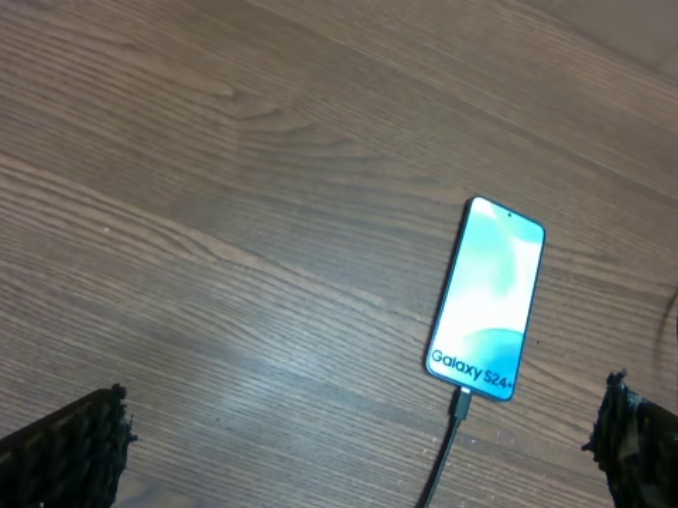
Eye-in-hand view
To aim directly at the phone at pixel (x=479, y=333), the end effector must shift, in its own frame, down.
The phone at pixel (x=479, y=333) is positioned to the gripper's right.
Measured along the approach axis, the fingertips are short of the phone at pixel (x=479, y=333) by 22.3 centimeters.
